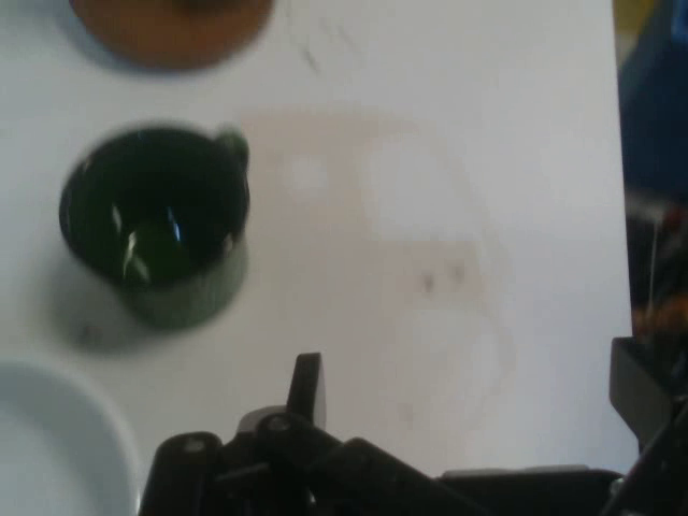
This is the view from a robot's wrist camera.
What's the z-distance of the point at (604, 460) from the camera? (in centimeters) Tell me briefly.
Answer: Along the camera's viewing axis, the point at (604, 460) is 36.4 centimeters out.
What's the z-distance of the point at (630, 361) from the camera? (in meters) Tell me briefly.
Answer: The camera is separated from the point at (630, 361) by 0.160 meters.
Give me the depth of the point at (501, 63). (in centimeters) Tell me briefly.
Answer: From the viewpoint of this photo, the point at (501, 63) is 49.2 centimeters away.
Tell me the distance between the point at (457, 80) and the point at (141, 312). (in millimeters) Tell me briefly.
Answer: Measured point to point, the point at (457, 80) and the point at (141, 312) are 282 millimeters apart.
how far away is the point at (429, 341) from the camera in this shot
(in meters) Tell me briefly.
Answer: Measured from the camera, the point at (429, 341) is 0.387 meters away.
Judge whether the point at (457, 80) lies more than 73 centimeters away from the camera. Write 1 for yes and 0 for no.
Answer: 0
